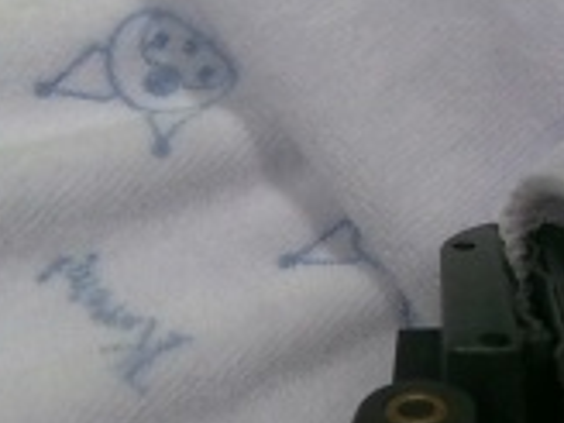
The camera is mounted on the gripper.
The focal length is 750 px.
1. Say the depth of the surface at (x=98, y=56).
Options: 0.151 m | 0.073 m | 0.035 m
0.151 m
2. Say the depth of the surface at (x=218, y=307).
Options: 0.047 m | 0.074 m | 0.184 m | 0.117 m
0.117 m
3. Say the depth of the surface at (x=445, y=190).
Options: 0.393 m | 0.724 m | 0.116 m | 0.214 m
0.116 m
